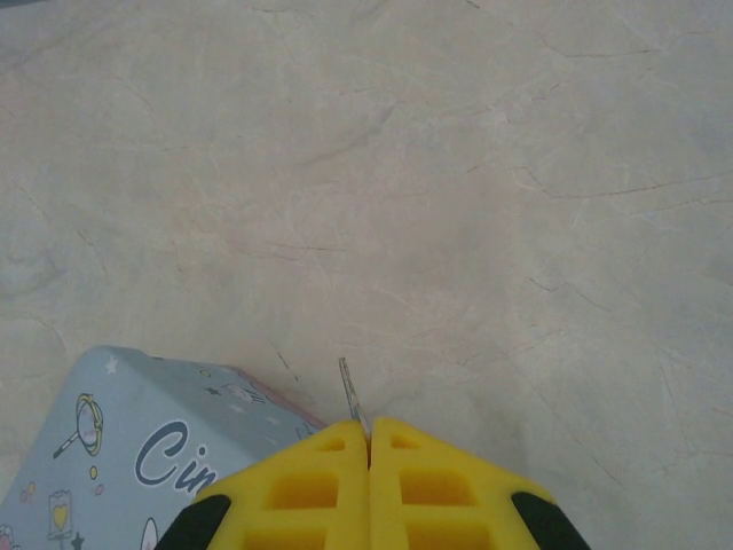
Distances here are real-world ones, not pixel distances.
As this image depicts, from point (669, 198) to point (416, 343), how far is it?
0.115m

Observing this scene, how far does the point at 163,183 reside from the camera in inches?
11.29

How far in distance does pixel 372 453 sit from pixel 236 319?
0.175m

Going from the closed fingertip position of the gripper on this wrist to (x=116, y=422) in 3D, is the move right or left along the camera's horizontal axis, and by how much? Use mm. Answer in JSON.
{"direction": "left", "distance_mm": 84}

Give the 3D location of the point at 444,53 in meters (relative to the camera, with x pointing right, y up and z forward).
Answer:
(0.043, 0.115, 0.231)

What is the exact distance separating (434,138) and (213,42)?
186 mm

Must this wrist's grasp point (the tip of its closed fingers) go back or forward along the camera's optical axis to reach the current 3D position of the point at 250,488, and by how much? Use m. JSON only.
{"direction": "back", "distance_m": 0.027}

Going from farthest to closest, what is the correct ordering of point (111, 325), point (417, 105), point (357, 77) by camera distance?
1. point (111, 325)
2. point (357, 77)
3. point (417, 105)

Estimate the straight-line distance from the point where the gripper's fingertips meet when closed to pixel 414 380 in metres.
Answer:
0.103

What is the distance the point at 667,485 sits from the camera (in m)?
0.151

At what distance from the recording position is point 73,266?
0.984ft

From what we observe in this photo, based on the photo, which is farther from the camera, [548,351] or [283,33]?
[283,33]

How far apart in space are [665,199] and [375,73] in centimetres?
15.5

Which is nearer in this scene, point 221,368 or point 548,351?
point 548,351

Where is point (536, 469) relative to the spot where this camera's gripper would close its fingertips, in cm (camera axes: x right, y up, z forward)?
(6.4, -3.7, 7.4)

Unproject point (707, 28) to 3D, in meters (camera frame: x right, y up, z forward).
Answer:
(0.143, 0.103, 0.185)

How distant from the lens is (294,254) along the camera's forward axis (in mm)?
233

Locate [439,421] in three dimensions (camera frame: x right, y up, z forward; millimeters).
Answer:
(32, -59, 185)

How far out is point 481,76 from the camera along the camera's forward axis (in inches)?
8.63

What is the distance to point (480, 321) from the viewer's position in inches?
7.42

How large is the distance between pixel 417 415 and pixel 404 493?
0.395ft

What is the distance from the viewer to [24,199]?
343 millimetres

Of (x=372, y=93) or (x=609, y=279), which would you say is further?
(x=372, y=93)

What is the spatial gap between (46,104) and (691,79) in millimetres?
441

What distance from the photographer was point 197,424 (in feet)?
0.451

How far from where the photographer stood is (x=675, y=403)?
0.156 meters

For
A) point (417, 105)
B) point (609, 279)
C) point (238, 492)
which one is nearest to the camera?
point (238, 492)
